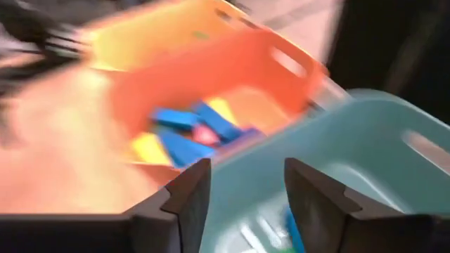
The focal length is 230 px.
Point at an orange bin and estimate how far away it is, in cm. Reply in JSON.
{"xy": [249, 69], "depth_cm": 41.6}
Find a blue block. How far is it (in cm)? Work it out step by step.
Pixel: (181, 120)
Edges: (150, 115), (198, 122)
Apparent span = sqrt((198 - 150)^2 + (122 - 115)^2) = 49 px
Actual span ≈ 7.9 cm
Distance = focal length * actual span / apparent span = 230 * 7.9 / 49 = 37.1 cm
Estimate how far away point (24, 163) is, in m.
0.39
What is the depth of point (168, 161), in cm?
32.9
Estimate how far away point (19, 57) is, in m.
0.59
